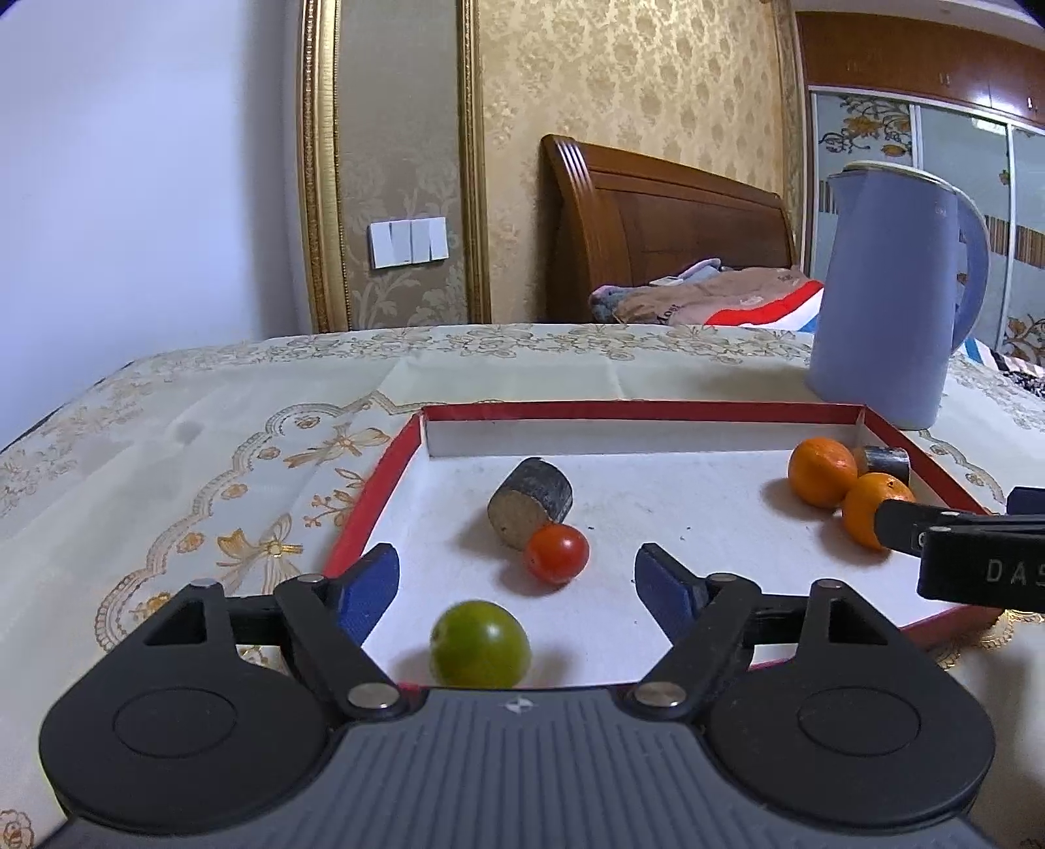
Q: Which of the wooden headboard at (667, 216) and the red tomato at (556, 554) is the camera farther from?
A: The wooden headboard
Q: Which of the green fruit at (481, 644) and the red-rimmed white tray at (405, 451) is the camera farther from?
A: The red-rimmed white tray
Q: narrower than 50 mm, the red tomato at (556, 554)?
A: Yep
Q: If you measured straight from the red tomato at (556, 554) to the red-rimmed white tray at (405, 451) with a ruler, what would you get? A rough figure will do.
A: 11 cm
